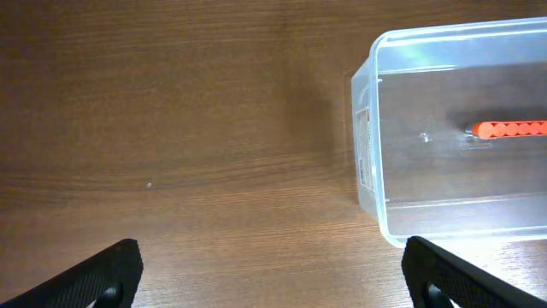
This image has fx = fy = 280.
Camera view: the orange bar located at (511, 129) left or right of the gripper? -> right
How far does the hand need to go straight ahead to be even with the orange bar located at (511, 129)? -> 21.7 centimeters
